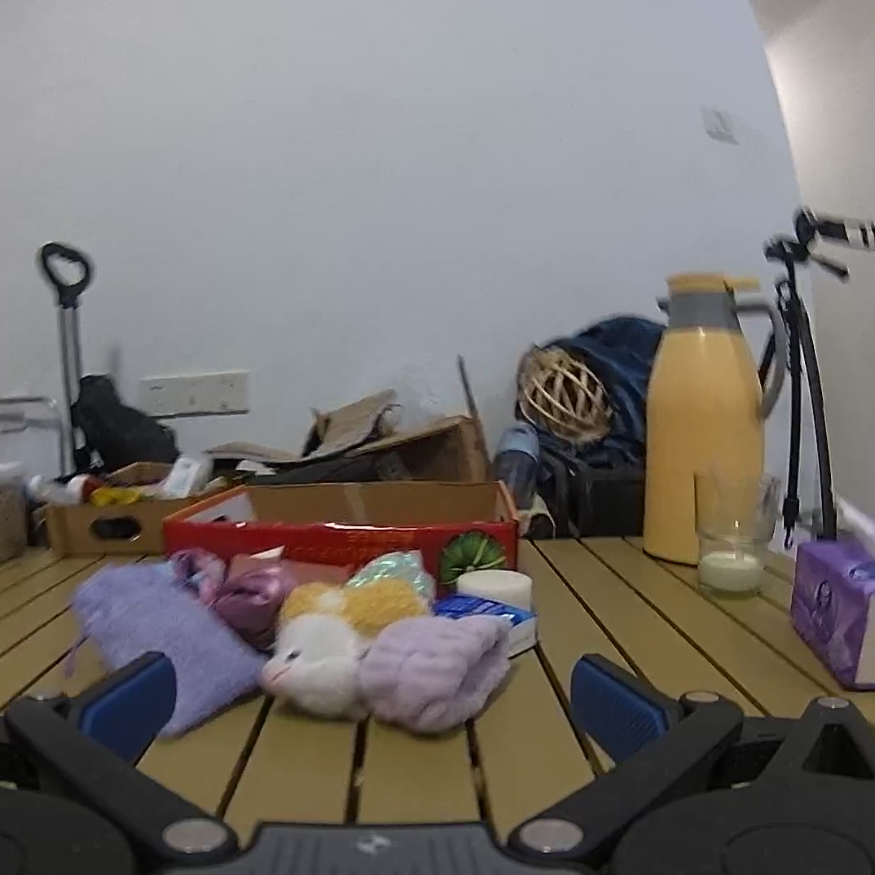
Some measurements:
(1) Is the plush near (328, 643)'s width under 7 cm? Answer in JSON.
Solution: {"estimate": true}
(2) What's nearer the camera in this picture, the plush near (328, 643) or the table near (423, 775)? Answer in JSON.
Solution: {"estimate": "table"}
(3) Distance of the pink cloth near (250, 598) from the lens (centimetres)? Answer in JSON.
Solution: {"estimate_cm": 40.4}
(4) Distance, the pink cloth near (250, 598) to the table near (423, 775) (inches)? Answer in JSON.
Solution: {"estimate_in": 7.2}
